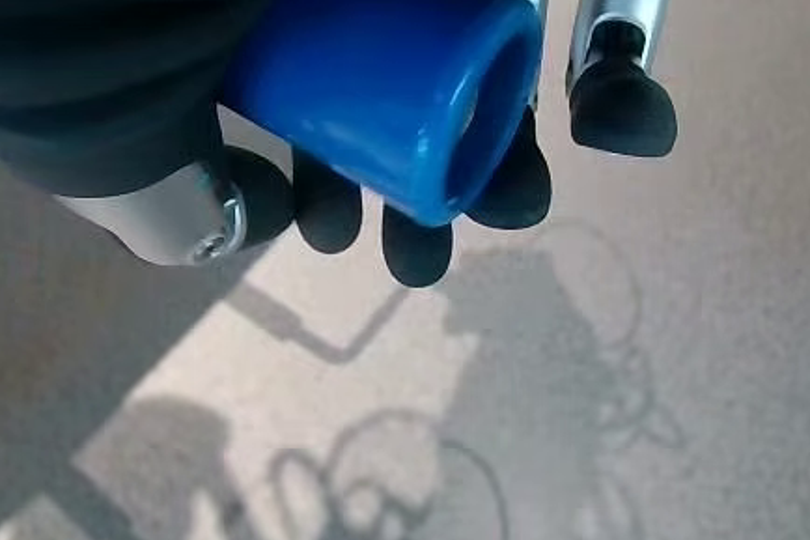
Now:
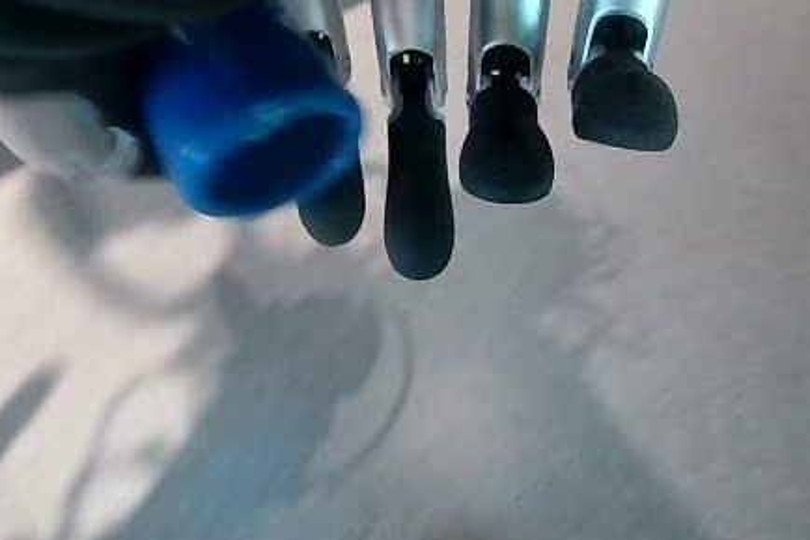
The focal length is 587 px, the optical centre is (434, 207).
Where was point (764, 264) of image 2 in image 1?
[736, 360]
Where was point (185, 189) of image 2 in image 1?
on the gripper
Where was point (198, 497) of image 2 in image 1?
out of view
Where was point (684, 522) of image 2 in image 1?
out of view
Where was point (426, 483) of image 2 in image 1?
out of view
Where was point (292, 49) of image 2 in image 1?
on the gripper
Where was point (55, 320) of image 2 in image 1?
out of view
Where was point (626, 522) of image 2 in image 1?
out of view
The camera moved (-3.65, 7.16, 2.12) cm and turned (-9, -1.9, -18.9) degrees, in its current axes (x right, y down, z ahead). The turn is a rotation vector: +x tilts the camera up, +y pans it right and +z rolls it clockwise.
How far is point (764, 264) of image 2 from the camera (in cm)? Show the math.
In image 1: (736, 360)
Lens distortion: small
Corrected for the turn = (736, 360) rotated by (9, 1.9, 18.9) degrees = (698, 357)
Disparity in y = 357 − 264 = 93 px
Pixels from centre = 357 − 207 = 150 px
Depth = (focal length × move down − pixels from centre × move ahead) ÷ disparity = (587 × 7.16 − 150 × 2.12) ÷ 93 = (4202.92 − 318) ÷ 93 = 3884.92 ÷ 93 = 41.8 cm
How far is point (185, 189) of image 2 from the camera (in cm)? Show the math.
In image 1: it moves with the camera, so can't triangulate
Estimated depth ≈ 8.0 cm
